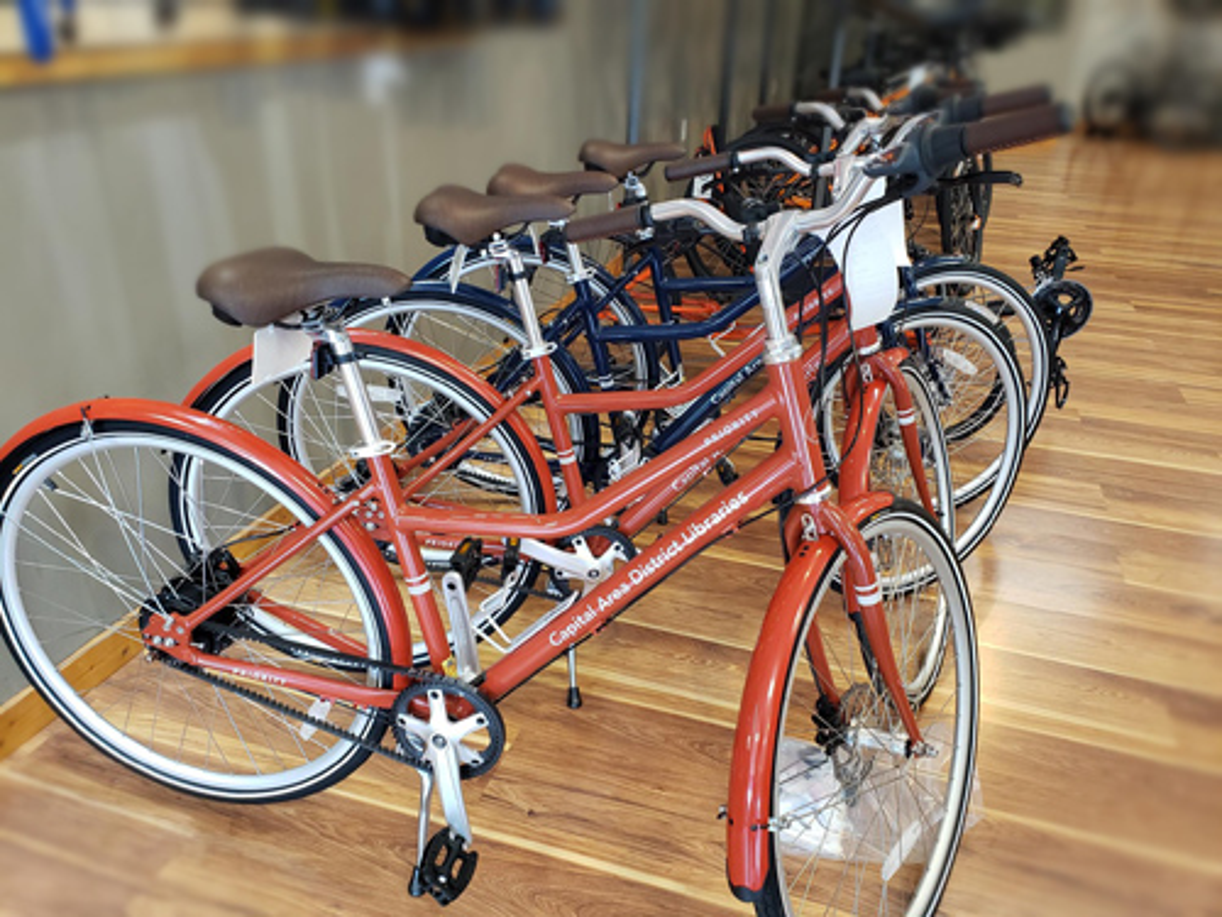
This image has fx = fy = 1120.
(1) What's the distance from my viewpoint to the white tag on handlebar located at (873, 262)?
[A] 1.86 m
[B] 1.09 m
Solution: A
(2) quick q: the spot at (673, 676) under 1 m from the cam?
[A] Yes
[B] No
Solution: B
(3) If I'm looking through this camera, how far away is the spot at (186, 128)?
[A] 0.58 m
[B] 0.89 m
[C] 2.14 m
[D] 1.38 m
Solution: C
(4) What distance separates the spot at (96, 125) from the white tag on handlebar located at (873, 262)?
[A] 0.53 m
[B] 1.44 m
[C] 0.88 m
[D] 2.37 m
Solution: B
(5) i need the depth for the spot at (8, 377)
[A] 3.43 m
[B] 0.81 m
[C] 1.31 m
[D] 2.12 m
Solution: D
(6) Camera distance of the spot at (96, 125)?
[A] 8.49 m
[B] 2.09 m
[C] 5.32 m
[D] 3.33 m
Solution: B
